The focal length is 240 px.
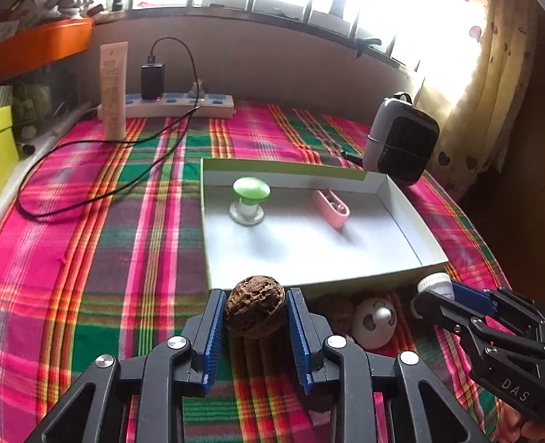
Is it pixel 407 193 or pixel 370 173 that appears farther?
pixel 407 193

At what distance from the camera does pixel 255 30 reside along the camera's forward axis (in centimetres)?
43.1

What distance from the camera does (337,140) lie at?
448 millimetres

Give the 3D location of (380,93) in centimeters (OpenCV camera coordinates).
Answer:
(32.7, -38.1, 60.5)

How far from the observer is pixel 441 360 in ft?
0.530

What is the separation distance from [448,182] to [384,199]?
66.7cm

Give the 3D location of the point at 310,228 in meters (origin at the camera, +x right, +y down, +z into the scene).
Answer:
(0.038, 0.006, 0.242)

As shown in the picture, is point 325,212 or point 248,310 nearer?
point 248,310

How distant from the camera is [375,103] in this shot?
622mm

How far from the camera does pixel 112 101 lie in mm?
247

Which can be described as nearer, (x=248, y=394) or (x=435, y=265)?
(x=248, y=394)

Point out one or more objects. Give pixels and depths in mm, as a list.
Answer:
- power strip (180, 105): 364 mm
- brown walnut (254, 312): 102 mm
- white egg-shaped toy (374, 323): 160 mm
- cream tube (114, 91): 239 mm
- white tray (315, 255): 218 mm

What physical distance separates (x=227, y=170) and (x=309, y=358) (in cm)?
20.8

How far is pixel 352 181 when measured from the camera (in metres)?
0.293

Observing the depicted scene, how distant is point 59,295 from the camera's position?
0.417 feet

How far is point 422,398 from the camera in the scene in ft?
0.166

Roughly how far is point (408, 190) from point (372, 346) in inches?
12.11

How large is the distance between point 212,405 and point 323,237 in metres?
0.177
